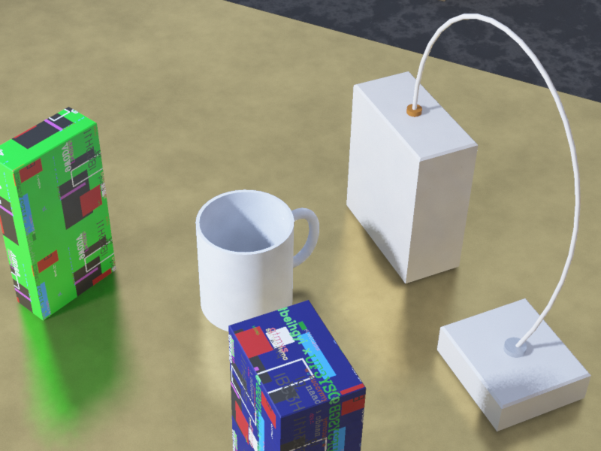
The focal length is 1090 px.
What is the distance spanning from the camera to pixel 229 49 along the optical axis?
136.8 centimetres

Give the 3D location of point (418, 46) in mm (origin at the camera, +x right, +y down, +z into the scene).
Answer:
(316, -476, 2906)

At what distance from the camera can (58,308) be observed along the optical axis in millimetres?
1025

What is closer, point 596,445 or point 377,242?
point 596,445

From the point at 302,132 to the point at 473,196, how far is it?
0.213 m

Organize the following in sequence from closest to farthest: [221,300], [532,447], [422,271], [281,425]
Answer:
[281,425], [532,447], [221,300], [422,271]

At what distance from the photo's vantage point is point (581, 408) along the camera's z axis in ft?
3.111

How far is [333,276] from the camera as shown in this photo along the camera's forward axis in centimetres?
106.6

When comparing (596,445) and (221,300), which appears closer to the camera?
(596,445)

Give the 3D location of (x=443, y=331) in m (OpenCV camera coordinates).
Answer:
(0.127, 0.094, 0.971)

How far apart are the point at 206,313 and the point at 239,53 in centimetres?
45.6

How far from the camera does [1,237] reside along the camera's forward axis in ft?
3.607

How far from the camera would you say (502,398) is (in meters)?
0.912

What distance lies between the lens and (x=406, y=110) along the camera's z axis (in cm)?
100.7

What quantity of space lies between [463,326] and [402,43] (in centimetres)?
203.1

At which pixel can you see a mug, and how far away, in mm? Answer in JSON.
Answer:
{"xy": [249, 273], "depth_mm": 956}

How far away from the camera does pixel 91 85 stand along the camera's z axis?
1.304 meters

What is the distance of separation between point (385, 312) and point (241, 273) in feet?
0.514
